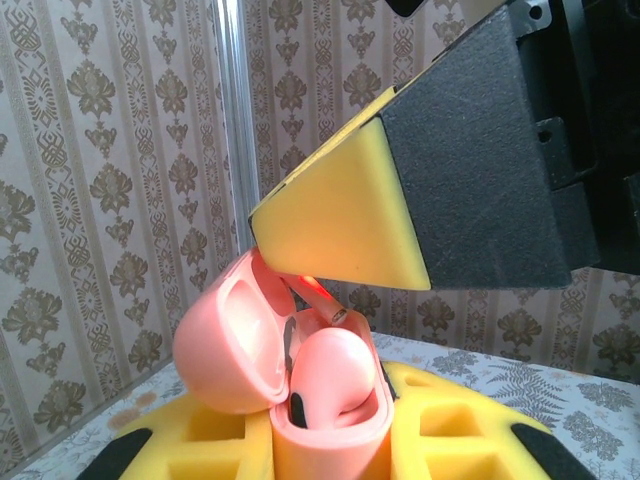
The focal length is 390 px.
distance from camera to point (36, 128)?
About 46.6 cm.
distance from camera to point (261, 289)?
About 8.3 cm.
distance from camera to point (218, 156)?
About 75.7 cm.
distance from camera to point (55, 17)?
About 47.3 cm.
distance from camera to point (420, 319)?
About 73.7 cm.
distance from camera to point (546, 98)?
About 8.9 cm.
